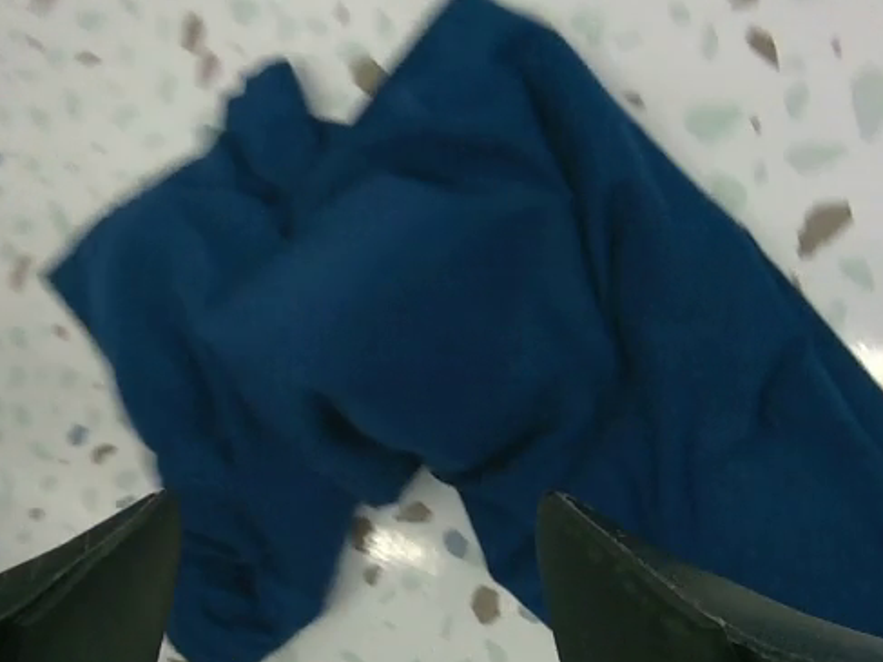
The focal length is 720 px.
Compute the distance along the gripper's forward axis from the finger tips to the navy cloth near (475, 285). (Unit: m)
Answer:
Along where the gripper points, the separation between its tips and the navy cloth near (475, 285) is 0.152 metres.
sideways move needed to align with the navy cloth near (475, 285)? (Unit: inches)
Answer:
The off-center distance of the navy cloth near (475, 285) from the gripper centerline is 1.9 inches to the right.
